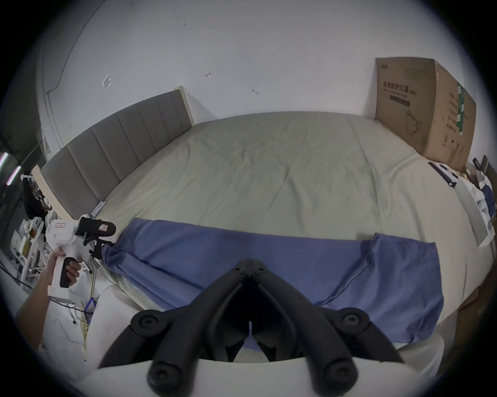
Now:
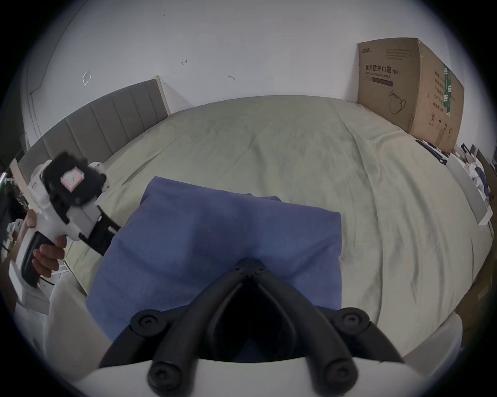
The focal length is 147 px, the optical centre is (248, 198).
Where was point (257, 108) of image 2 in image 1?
[283, 130]
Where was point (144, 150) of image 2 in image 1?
[178, 168]
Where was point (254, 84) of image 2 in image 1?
[276, 99]
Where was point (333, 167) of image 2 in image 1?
[354, 205]
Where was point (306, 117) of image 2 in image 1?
[330, 144]
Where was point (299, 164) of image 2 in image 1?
[327, 202]
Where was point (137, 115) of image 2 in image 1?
[163, 127]
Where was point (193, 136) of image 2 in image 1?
[229, 161]
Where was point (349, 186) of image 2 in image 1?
[364, 223]
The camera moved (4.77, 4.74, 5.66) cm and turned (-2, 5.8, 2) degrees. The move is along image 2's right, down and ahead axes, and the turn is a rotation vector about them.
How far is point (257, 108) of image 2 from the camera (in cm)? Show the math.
In image 1: (283, 130)
Lens distortion: too large to triangulate
Depth ~ 53.3 cm
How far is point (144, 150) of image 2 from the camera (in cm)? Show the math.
In image 1: (178, 168)
Lens distortion: too large to triangulate
Depth ~ 40.7 cm
